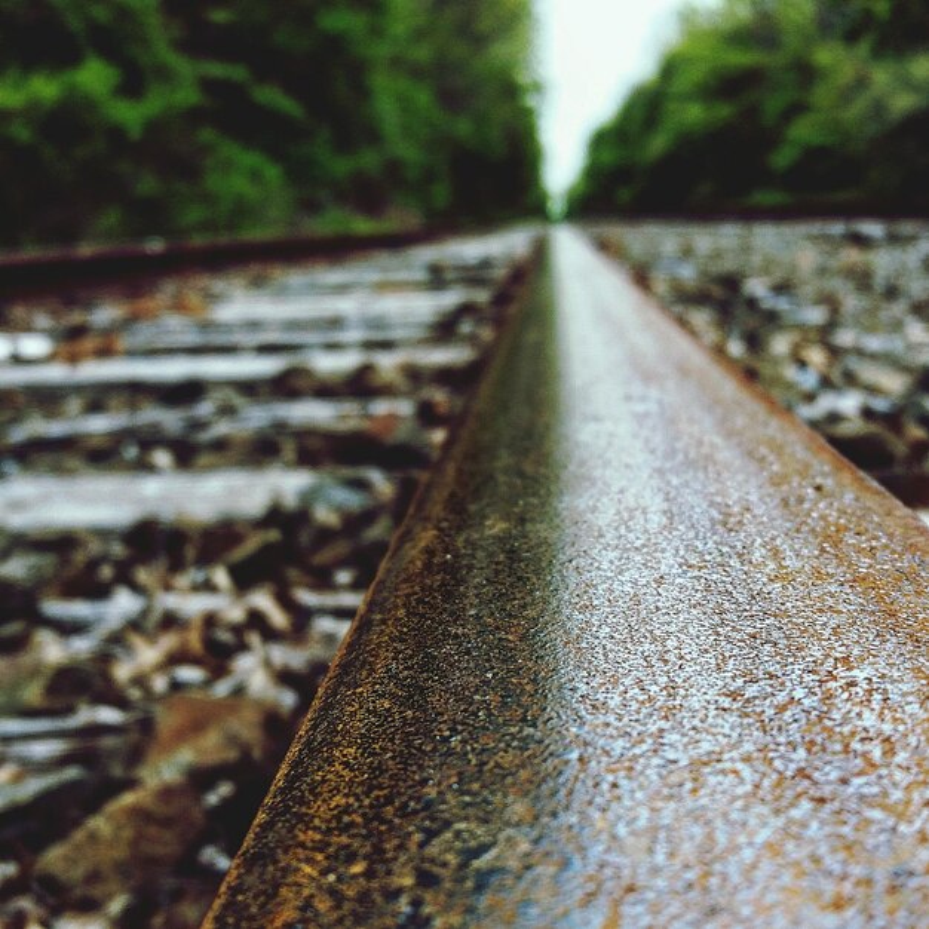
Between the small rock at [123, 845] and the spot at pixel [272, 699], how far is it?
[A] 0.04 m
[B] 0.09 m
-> [B]
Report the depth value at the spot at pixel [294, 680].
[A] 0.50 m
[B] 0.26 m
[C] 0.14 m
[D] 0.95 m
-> [A]
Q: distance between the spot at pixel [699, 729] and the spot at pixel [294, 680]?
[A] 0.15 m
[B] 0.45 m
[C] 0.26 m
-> [C]
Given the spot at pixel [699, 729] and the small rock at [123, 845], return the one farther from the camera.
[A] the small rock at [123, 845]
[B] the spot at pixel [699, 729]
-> [A]
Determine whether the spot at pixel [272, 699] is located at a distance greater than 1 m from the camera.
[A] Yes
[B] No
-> [B]
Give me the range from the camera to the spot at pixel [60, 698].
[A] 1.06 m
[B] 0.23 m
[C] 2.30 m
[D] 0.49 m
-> [D]
